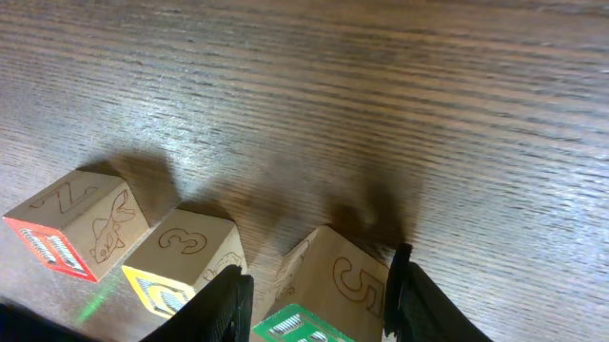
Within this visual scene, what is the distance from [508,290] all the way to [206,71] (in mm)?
112

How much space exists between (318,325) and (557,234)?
0.219ft

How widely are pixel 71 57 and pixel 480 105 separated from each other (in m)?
0.119

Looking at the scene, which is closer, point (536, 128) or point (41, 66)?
point (536, 128)

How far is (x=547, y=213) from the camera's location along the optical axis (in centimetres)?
7.7

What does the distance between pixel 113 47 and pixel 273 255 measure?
9.0 cm

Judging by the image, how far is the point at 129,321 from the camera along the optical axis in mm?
230

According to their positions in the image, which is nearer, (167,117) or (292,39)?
(292,39)

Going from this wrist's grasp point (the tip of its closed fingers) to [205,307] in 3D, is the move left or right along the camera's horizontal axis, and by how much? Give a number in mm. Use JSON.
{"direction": "left", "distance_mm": 20}

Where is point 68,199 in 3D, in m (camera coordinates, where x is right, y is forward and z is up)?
(-0.089, 0.116, -0.011)

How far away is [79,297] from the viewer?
0.778 ft

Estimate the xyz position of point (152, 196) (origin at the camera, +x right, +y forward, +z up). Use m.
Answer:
(-0.061, 0.127, -0.011)

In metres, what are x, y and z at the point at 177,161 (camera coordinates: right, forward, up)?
(-0.044, 0.110, 0.003)

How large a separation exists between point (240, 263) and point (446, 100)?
0.097 meters

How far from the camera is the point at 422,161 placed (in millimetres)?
80

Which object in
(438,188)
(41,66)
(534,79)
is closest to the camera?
(534,79)

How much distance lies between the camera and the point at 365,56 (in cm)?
7.0

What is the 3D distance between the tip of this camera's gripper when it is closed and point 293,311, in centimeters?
1.3

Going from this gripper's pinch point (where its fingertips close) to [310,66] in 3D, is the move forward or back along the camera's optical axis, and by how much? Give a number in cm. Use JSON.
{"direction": "back", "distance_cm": 2.0}

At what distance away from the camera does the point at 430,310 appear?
6.4cm

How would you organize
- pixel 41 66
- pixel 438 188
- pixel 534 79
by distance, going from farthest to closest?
pixel 41 66 > pixel 438 188 > pixel 534 79

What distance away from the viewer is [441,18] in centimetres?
6.1

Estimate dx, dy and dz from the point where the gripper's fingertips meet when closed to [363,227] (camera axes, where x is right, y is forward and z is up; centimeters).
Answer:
(2.0, 0.5, 1.6)

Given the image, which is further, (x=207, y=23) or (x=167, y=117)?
(x=167, y=117)

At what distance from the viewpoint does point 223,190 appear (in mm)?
111

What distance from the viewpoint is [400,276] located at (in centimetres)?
8.4

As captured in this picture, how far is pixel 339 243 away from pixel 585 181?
2.54 inches
